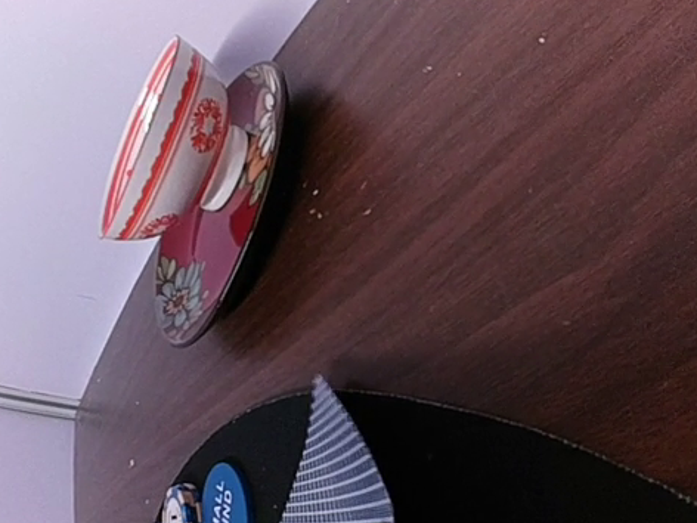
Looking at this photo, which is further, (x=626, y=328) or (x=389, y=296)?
(x=389, y=296)

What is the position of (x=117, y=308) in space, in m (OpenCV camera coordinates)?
(-0.264, 0.050, 0.529)

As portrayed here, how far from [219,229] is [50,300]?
35.5 centimetres

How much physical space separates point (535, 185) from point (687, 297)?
49 millimetres

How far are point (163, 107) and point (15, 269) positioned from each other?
36.9 cm

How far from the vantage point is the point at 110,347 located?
0.503 metres

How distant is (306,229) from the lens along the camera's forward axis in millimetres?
205

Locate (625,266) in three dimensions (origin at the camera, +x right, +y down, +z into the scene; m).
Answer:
(0.058, 0.001, 0.094)

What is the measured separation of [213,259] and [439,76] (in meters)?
0.160

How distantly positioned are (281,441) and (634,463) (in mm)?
127

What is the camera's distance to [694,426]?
7.3 centimetres

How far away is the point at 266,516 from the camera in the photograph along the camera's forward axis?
17.1 cm

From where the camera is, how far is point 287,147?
0.801ft

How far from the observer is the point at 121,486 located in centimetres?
36.0

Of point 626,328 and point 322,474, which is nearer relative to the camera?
point 626,328

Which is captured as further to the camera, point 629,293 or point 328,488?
point 328,488

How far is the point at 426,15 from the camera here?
17.8 centimetres

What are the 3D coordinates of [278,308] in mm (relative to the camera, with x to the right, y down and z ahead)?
(-29, 19, 208)

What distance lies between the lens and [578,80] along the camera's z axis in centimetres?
11.4

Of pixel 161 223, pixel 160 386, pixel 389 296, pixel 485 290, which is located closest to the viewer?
pixel 485 290

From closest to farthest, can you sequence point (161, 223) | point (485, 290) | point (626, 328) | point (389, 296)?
point (626, 328), point (485, 290), point (389, 296), point (161, 223)

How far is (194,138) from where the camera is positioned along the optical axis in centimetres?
21.7

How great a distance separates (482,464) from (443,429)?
0.015 m
